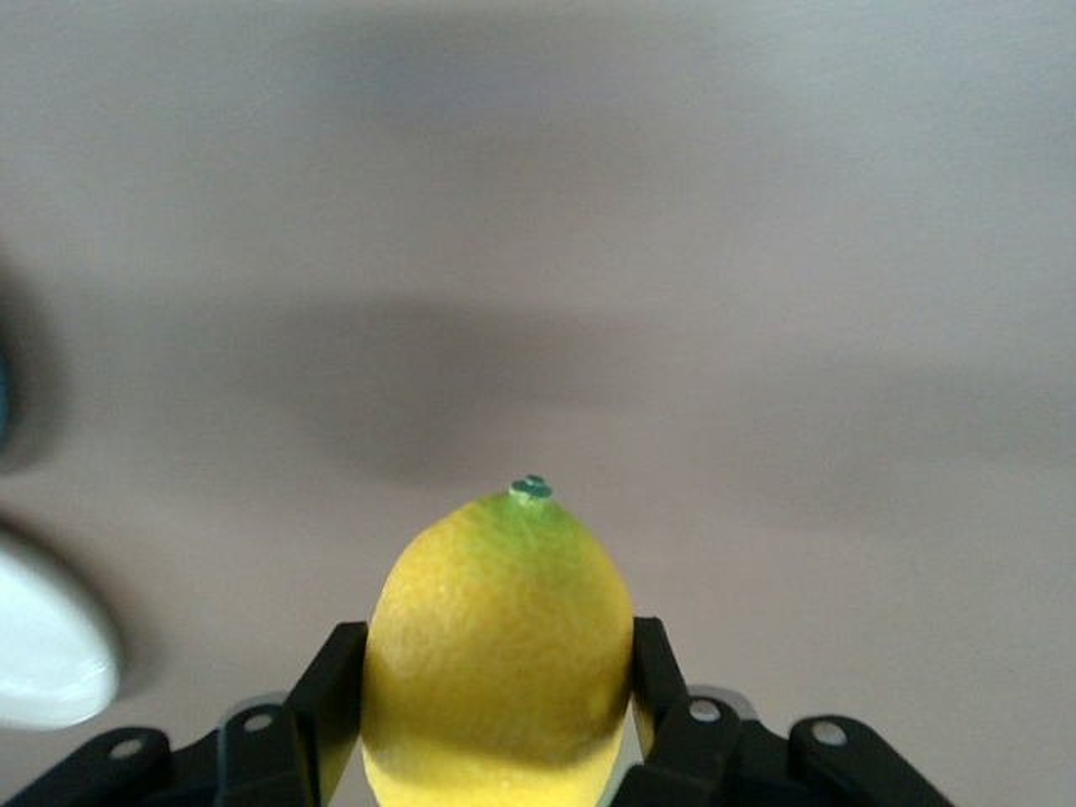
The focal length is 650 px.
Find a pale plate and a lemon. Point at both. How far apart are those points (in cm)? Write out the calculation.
Pale plate: pixel (49, 649), depth ≈ 41.5 cm
Lemon: pixel (500, 649), depth ≈ 12.4 cm
Gap across the image ≈ 32.8 cm
Depth gap = 41.5 - 12.4 = 29.1 cm
Total distance = √(gap across the image² + depth gap²) = √(32.8² + 29.1²) = 43.8 cm
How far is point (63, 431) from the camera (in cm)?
34.2
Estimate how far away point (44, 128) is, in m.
0.257
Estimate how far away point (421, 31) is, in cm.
21.7
